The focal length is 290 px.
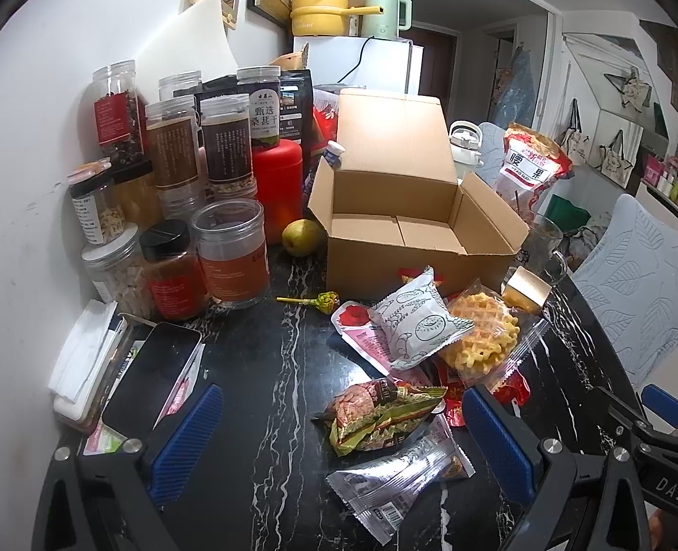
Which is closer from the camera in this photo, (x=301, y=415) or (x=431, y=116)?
(x=301, y=415)

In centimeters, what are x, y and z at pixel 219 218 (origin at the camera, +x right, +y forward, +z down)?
(-14.2, 32.0, -7.0)

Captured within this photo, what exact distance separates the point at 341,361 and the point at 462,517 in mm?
196

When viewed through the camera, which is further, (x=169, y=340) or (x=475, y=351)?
(x=169, y=340)

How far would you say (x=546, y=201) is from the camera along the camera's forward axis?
189.7 cm

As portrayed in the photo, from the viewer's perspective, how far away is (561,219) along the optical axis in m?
1.787

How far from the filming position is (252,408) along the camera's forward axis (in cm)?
23.8

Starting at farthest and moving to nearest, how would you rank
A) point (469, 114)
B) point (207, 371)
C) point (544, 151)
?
point (469, 114), point (544, 151), point (207, 371)

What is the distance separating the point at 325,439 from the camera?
0.723 feet

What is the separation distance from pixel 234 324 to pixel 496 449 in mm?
300

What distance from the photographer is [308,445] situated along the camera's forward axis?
0.704ft

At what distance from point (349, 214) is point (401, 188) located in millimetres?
109

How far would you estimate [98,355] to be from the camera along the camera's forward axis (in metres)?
0.219

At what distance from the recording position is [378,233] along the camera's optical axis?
1.596 feet

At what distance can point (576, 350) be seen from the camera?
0.302 meters

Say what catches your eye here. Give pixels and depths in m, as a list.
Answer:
- red canister [277, 189]: 0.389 m
- waffle pack [482, 340]: 0.239 m
- white bun packet [415, 324]: 0.251 m
- pink packet [363, 334]: 0.300 m
- pear [300, 235]: 0.395 m
- lollipop [317, 303]: 0.333 m

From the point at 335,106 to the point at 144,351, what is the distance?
651 mm

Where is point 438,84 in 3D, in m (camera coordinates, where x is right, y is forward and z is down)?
(1.333, 3.126, -2.616)
